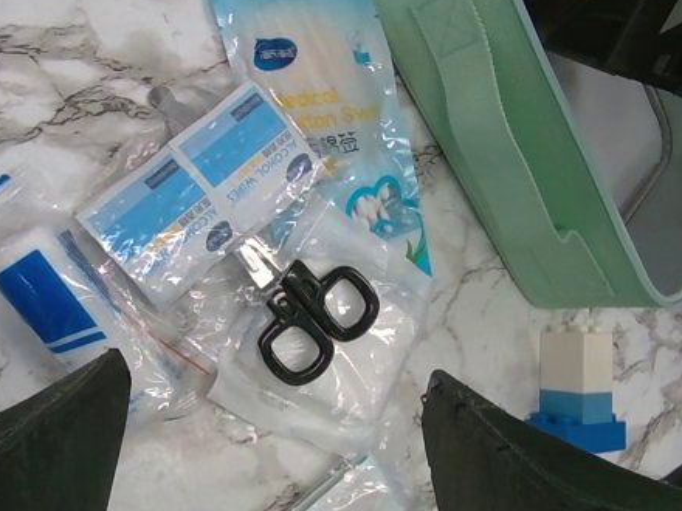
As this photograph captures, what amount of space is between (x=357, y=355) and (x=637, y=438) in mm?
298

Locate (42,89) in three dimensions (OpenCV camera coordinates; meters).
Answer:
(-0.120, -0.067, 0.240)

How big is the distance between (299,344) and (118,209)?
0.100 m

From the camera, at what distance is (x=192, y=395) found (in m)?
0.264

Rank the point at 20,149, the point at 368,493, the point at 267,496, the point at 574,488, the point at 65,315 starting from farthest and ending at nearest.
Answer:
the point at 368,493 > the point at 267,496 > the point at 20,149 > the point at 65,315 > the point at 574,488

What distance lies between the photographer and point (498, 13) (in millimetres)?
294

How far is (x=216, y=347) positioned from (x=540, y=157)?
0.189m

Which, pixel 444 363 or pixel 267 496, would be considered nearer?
pixel 267 496

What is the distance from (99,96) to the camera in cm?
25.3

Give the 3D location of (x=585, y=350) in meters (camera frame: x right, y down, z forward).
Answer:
(0.152, 0.060, 0.386)

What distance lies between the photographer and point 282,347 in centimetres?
27.7

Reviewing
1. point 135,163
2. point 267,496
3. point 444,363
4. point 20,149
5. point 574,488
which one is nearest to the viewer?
point 574,488

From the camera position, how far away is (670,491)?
78mm

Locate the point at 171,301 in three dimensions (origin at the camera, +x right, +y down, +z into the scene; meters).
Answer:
(-0.072, 0.019, 0.251)

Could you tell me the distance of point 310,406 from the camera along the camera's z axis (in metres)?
0.296

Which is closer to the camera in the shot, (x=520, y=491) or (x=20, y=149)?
(x=520, y=491)

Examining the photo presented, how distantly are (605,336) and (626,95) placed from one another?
198mm

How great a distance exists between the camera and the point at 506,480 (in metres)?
0.092

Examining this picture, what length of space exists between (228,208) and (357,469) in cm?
14.9

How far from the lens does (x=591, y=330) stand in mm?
400

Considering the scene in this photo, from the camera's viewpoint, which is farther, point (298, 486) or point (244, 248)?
point (298, 486)

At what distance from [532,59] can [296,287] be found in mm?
152

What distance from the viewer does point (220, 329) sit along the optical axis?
0.893 feet
